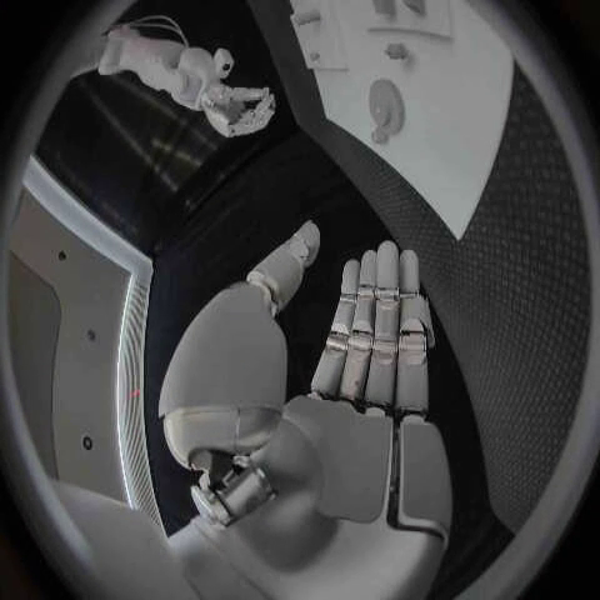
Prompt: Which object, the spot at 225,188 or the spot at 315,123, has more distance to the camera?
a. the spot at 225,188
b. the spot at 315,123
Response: a. the spot at 225,188

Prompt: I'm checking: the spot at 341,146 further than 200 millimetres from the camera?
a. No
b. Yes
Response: b. Yes

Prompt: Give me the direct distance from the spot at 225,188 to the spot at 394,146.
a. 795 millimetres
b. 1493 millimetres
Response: b. 1493 millimetres

